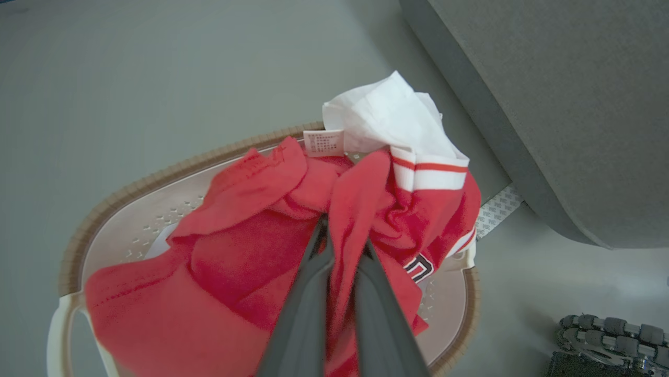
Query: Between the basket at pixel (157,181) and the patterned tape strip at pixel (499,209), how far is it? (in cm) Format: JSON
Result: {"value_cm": 46.5}
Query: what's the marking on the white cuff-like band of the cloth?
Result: red stripes
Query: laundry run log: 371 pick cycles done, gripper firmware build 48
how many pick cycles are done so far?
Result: 371 pick cycles
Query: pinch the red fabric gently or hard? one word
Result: Gently
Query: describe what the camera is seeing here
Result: A dark gripper is over an oval basket holding red and white clothes, with a grey block-like object and a black chunky-linked item off to the right.
